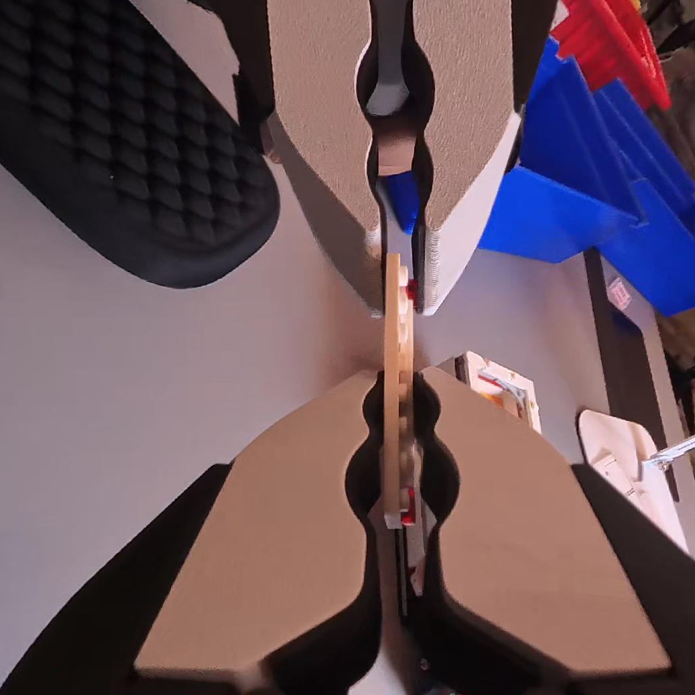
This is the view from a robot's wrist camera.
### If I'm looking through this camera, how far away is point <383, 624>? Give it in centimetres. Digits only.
26.7

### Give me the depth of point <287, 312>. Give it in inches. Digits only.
12.8

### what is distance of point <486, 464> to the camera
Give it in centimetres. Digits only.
9.1

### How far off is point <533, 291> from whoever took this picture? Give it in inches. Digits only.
21.4

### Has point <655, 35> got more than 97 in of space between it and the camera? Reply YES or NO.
YES

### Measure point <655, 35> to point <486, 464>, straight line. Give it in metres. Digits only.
4.195

